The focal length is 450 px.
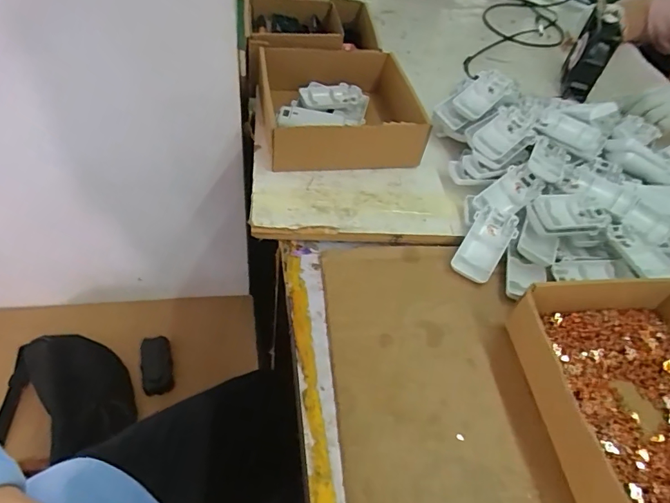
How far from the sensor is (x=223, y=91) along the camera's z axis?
0.57 meters

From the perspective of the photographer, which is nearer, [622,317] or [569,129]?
[622,317]

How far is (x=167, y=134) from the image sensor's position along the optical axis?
63.1cm

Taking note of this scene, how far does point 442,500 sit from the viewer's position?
0.38 m

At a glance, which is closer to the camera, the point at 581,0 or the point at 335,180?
the point at 335,180

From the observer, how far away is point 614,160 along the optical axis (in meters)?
0.61

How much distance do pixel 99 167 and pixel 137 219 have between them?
10.2 cm

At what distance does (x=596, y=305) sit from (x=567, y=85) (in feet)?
1.57

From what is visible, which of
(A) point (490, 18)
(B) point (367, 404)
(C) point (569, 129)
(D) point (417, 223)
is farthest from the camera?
(A) point (490, 18)

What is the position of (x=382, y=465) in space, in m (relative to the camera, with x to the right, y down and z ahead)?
(0.041, 0.184, 0.389)

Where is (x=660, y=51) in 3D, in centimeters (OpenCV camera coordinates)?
(69.6, -42.8, 98.2)

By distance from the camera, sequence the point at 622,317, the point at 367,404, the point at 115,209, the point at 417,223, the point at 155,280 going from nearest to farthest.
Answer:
the point at 367,404
the point at 622,317
the point at 417,223
the point at 115,209
the point at 155,280

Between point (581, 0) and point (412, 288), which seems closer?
point (412, 288)

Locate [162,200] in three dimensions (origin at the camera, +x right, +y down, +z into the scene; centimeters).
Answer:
(-27.3, -8.0, 71.5)

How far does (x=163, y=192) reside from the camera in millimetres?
705

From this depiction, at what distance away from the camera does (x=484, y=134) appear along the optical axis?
1.934ft

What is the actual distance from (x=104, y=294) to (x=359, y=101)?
59.5cm

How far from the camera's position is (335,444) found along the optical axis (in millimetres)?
400

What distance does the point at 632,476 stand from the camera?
1.217 feet

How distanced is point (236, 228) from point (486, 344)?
452mm

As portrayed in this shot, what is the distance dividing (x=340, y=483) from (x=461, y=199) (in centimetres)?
36.5

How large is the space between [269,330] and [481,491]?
23.42 inches

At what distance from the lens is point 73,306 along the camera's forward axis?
87.7cm
